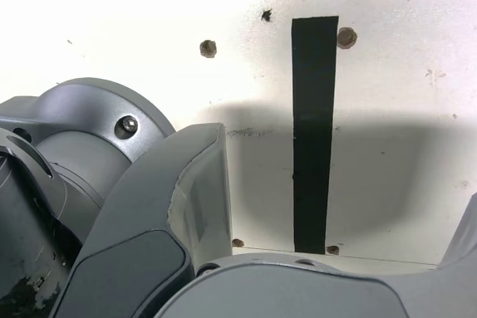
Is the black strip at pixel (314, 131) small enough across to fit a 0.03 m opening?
Yep

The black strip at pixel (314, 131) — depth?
About 17.2 cm

